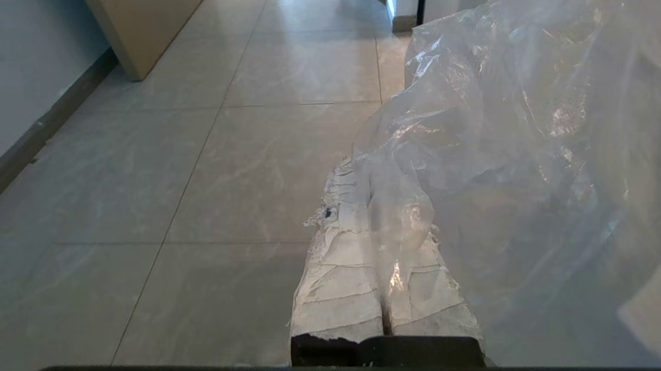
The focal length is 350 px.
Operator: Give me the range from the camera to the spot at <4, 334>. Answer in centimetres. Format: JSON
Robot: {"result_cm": 78.2}
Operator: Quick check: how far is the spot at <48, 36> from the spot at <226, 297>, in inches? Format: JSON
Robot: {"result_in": 48.1}
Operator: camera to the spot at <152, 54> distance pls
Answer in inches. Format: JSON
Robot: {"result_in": 61.9}
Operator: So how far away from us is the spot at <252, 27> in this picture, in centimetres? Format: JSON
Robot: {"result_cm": 179.7}
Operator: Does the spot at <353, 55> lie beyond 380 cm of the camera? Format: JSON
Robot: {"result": false}
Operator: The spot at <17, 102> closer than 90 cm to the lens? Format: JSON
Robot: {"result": false}
